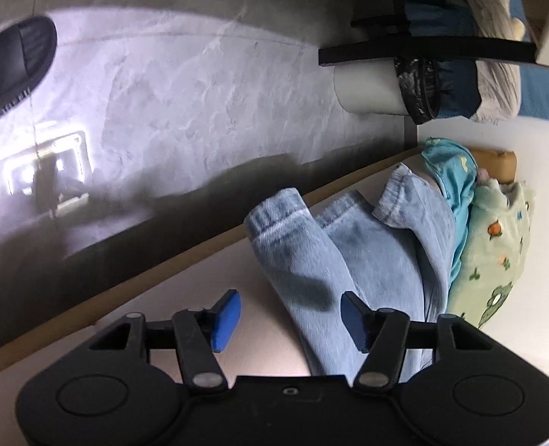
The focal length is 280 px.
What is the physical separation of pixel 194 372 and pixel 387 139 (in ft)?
3.770

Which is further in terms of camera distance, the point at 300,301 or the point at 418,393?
the point at 300,301

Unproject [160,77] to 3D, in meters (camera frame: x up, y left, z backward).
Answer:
(0.236, 0.187, -0.387)

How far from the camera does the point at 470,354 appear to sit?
58 mm

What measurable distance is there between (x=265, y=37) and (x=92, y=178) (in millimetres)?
447

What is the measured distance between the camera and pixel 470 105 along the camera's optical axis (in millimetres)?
586

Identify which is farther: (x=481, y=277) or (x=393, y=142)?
(x=393, y=142)

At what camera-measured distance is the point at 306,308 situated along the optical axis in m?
0.175

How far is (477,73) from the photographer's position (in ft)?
1.713

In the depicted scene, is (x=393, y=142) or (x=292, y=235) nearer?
(x=292, y=235)

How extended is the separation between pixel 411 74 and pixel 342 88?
21.2 cm

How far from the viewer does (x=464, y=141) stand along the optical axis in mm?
971

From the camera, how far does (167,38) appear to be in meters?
0.372

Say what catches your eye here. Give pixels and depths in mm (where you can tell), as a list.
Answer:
- black slipper (9, 63)
- black liner (419, 90): 562 mm

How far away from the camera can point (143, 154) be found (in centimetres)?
40.1

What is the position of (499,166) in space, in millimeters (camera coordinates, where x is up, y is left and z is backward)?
(228, -851, -804)

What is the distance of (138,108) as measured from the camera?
375mm

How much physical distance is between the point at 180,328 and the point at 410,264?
10.02 inches
